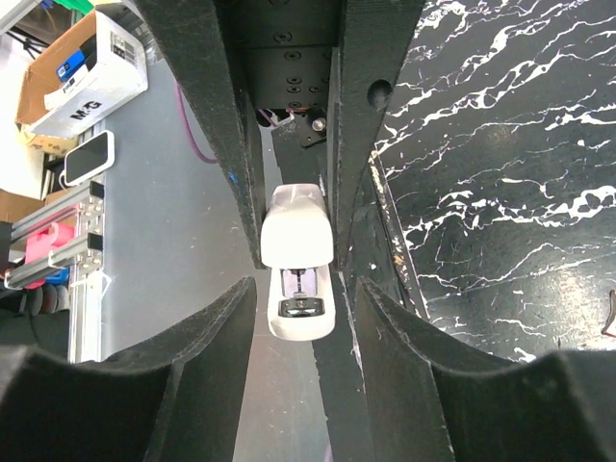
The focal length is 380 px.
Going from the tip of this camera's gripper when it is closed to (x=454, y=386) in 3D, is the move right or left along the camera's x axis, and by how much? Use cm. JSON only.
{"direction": "right", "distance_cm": 2.1}

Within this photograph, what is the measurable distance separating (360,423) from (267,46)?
1.272 ft

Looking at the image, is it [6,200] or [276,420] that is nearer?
[276,420]

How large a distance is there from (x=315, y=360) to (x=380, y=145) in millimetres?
275

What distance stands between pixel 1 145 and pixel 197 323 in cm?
268.0

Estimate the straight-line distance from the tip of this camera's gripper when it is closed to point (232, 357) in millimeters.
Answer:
51

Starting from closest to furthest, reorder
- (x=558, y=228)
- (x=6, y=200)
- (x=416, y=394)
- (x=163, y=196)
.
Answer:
(x=416, y=394) < (x=558, y=228) < (x=163, y=196) < (x=6, y=200)

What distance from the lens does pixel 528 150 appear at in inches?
15.59

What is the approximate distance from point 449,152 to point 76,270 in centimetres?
67.2

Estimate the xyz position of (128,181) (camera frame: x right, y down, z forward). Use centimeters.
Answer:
(-33.6, -10.0, 70.0)

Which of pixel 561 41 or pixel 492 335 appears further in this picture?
pixel 561 41

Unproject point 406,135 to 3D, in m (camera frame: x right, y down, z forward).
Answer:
(0.121, -0.123, 0.464)

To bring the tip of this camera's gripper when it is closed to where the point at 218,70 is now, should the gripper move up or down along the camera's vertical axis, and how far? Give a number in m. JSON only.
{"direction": "up", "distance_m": 0.070}

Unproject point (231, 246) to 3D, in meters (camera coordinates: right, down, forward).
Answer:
(-0.111, 0.017, 0.546)

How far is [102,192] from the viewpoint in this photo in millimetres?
725

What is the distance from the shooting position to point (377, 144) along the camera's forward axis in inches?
18.86

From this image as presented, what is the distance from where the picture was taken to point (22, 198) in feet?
6.51

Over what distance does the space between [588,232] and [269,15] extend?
36.9 cm

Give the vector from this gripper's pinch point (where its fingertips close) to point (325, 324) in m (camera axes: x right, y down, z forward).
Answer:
(0.009, 0.018, 0.011)

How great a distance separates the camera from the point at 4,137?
212.4 centimetres

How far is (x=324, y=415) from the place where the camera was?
424 mm

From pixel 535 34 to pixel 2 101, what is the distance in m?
2.75

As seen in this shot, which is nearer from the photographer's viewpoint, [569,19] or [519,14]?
[569,19]

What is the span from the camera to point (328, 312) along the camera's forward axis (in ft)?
0.53

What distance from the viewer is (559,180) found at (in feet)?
1.23

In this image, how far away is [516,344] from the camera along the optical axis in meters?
0.36

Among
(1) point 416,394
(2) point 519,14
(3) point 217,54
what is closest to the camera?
(1) point 416,394
